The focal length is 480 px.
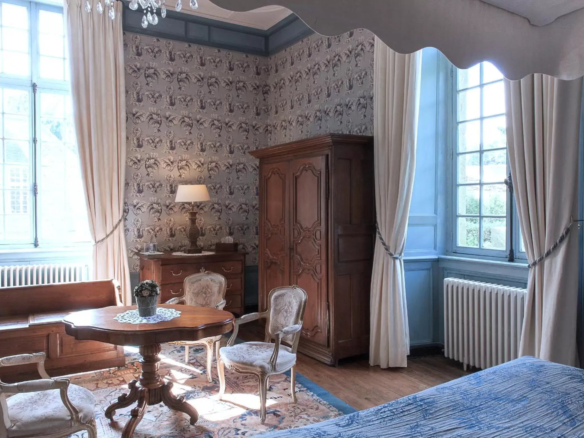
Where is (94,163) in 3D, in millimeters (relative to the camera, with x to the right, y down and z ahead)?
(-2172, -616, 5327)

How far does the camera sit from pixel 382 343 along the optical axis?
4224 millimetres

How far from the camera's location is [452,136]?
14.9ft

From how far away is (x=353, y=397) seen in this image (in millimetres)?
3589

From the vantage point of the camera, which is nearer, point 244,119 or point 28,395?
point 28,395

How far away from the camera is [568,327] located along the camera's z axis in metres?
2.92

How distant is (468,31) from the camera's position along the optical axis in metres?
1.51

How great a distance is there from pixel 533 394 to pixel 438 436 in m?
0.57

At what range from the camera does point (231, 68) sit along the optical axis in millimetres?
6284

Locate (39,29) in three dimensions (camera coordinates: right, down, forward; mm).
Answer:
(-2796, -2091, 5344)

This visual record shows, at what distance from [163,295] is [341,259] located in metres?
2.03

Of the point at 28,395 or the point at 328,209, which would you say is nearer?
the point at 28,395

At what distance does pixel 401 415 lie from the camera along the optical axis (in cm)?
174

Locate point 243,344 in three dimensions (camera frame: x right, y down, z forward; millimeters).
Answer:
(-362, 933, 3581)

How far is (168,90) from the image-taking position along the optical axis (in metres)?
5.89

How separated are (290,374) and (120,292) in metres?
1.99

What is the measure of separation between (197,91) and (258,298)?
272 centimetres

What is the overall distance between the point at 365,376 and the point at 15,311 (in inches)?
120

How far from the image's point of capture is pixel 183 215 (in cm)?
601

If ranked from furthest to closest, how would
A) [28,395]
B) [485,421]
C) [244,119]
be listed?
[244,119] → [28,395] → [485,421]

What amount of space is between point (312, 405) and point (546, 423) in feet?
6.55

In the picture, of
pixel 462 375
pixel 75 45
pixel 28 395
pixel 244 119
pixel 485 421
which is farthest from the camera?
pixel 244 119

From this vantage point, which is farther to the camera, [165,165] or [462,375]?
[165,165]
